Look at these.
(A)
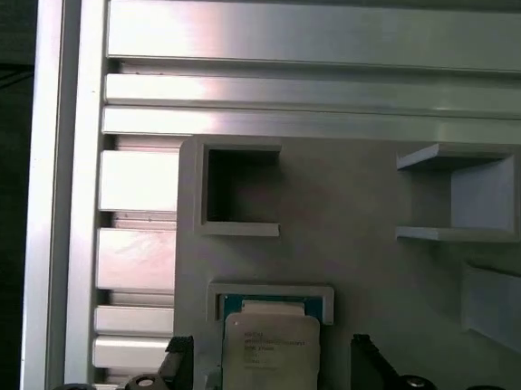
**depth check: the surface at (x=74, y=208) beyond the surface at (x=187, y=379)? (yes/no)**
yes

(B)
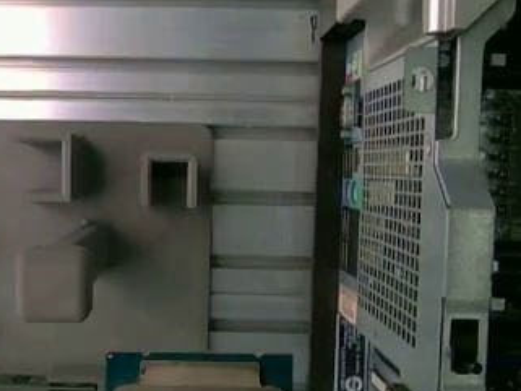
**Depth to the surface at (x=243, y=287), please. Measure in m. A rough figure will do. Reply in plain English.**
0.40 m, roughly.

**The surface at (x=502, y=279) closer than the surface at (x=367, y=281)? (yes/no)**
no

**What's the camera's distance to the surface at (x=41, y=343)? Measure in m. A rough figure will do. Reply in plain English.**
It's about 0.38 m away.

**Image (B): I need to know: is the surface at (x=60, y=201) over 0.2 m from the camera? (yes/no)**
yes

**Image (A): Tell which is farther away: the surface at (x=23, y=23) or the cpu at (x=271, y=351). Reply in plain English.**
Farther: the surface at (x=23, y=23)

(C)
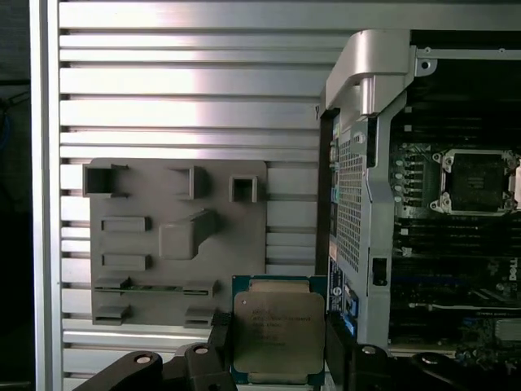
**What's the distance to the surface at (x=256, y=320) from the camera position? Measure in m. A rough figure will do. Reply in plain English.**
0.15 m.

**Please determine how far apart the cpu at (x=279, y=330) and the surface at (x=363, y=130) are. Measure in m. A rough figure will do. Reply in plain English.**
Looks like 0.16 m.

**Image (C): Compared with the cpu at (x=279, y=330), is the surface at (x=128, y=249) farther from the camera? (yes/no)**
yes

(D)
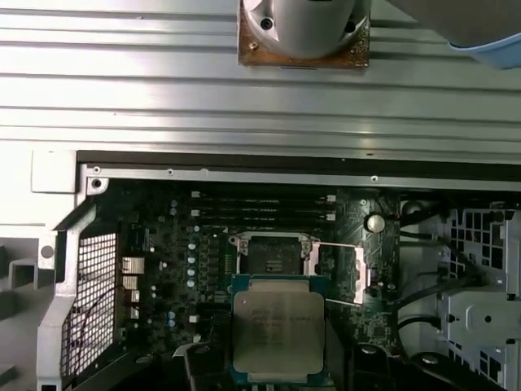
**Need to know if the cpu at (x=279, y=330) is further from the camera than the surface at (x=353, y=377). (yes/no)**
yes

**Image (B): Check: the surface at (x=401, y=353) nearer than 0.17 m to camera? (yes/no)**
no

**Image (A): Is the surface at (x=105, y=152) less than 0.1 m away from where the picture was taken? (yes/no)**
no

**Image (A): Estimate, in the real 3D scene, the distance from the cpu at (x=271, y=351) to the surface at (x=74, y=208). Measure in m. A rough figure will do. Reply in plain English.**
That's roughly 0.12 m.

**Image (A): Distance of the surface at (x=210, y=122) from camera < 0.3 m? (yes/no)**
yes

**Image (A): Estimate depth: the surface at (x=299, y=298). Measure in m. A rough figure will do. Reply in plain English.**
Around 0.16 m.

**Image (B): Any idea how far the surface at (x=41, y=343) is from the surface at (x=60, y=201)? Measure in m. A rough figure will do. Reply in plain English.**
Somewhere around 0.09 m.

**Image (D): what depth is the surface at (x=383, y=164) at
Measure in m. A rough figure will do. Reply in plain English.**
About 0.22 m.

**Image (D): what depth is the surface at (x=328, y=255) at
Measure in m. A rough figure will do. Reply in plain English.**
I'd say 0.36 m.

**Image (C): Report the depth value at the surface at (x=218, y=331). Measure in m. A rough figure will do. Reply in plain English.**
0.13 m, roughly.

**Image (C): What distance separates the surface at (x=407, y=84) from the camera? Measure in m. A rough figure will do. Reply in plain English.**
Its depth is about 0.22 m.

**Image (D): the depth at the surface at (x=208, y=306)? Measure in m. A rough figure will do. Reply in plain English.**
It's about 0.36 m away.

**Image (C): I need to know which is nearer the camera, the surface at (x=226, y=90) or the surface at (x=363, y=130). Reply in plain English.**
Going with the surface at (x=363, y=130).

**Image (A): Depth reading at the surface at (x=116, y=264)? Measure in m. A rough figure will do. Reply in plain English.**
Maybe 0.18 m.

